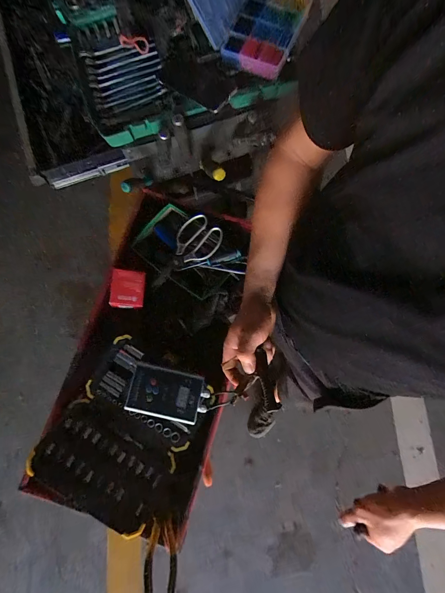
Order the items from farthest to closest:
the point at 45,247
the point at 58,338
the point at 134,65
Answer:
1. the point at 58,338
2. the point at 45,247
3. the point at 134,65

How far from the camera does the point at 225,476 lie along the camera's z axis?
1.268m

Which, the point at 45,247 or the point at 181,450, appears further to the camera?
the point at 45,247

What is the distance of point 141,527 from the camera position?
1.761ft

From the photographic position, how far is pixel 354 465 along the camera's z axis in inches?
50.24

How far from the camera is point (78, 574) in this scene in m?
1.212

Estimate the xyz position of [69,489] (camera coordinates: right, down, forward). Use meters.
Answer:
(-0.288, 0.365, 0.541)

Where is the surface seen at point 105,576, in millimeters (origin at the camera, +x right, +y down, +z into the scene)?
(-485, 1165, 1189)

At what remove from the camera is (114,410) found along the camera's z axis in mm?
611

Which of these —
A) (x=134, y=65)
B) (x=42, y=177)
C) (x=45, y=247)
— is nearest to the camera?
(x=134, y=65)

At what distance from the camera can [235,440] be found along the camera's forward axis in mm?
1290

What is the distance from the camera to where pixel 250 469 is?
128.8 cm

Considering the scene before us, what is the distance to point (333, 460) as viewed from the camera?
1293mm

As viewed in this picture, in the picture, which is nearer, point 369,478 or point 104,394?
point 104,394

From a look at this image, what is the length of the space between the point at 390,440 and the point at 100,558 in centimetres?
135.1

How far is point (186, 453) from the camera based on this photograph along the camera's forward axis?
1.982 feet

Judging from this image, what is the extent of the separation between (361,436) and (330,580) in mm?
596

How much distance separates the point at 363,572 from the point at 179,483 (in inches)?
47.06

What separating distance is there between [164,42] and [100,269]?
95.3 cm

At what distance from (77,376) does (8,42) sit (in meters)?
0.938

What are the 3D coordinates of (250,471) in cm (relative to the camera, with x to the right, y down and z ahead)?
(12.5, 78.7, 128.7)

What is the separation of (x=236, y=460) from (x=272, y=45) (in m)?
1.427

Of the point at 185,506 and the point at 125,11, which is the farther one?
the point at 125,11
